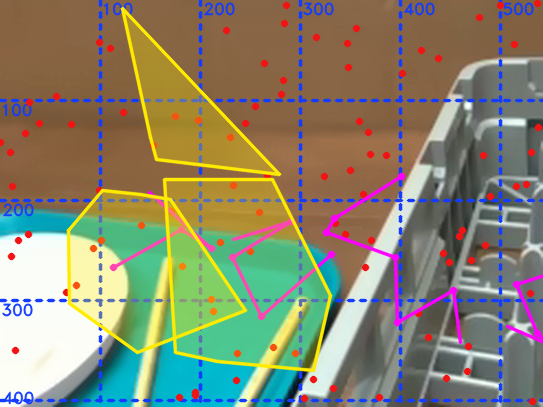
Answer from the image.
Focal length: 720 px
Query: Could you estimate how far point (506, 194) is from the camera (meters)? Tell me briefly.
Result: Roughly 0.462 m from the viewpoint.
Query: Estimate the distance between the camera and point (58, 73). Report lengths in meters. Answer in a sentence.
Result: The camera is 0.736 m from point (58, 73).
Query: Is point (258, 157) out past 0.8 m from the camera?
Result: Nope
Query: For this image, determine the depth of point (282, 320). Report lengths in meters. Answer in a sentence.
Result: The depth is 0.412 m.
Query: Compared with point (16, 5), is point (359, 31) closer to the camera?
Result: Yep
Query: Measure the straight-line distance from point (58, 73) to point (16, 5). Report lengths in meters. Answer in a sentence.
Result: It's about 0.078 m.
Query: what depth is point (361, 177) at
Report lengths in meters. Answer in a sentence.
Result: The camera is 0.561 m from point (361, 177).
